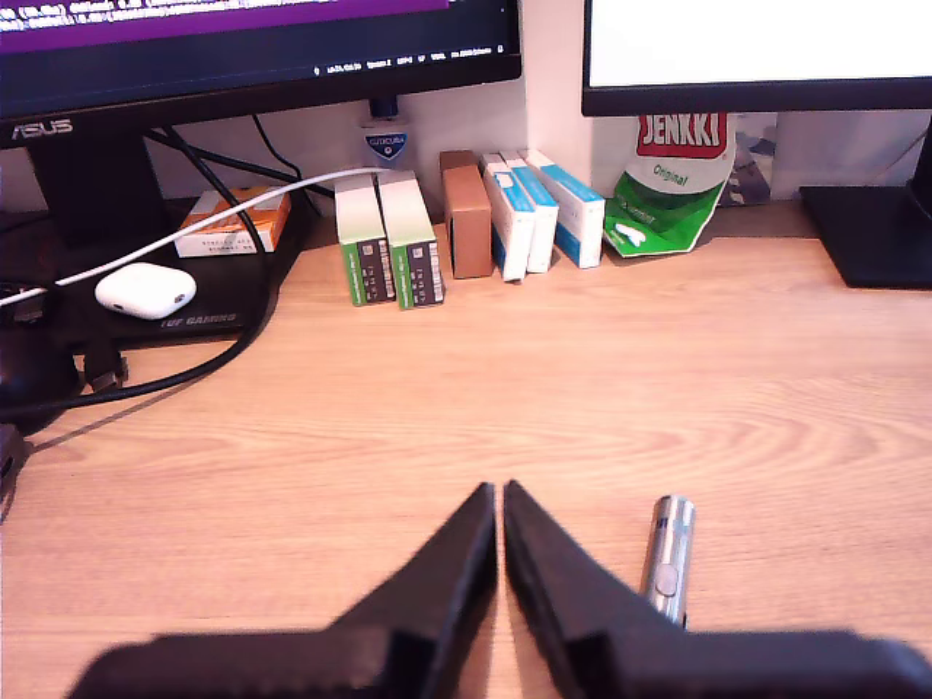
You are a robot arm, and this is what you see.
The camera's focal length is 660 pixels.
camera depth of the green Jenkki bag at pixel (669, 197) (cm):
53.0
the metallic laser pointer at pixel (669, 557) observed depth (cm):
26.0
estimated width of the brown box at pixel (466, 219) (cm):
3.4
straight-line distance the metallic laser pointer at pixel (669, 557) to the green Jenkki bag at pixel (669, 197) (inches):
13.8
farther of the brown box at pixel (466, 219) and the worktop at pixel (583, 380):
brown box
